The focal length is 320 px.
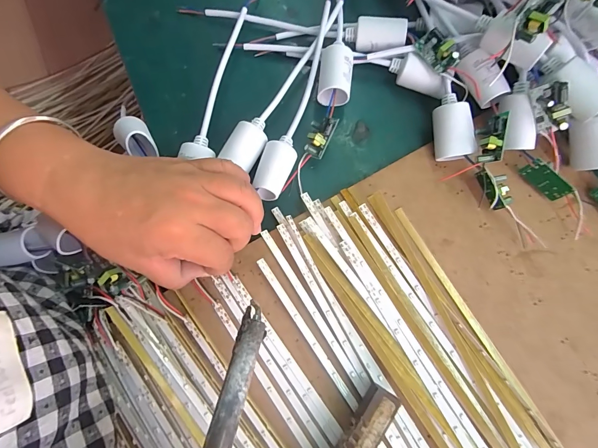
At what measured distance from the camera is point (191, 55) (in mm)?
295

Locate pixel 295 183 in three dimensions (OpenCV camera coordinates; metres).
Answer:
(-0.003, -0.034, 0.275)

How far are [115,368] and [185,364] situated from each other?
0.171ft

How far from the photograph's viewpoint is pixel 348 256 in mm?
246

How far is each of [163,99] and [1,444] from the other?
0.26m

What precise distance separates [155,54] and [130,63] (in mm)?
24

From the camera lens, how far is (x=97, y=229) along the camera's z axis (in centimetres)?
19.1

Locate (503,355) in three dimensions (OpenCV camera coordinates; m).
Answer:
(0.155, 0.099, 0.244)

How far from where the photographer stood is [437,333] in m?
0.24

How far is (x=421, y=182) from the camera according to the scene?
0.27 m

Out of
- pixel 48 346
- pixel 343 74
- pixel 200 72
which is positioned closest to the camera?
pixel 48 346

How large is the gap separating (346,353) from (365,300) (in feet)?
0.14

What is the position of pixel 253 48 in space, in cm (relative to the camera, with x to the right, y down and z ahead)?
(-4.2, -16.1, 29.6)

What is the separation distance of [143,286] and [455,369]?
24.2 centimetres

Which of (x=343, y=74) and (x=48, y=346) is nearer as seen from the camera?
(x=48, y=346)

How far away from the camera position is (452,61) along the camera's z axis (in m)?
0.26

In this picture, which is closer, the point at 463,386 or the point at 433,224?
the point at 463,386

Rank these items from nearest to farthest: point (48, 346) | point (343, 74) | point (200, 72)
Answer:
point (48, 346) → point (343, 74) → point (200, 72)

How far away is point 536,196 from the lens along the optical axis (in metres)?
0.27

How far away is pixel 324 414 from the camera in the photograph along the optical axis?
0.771 feet

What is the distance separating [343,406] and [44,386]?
0.19 metres

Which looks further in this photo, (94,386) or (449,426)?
(449,426)

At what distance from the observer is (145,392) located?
231 mm
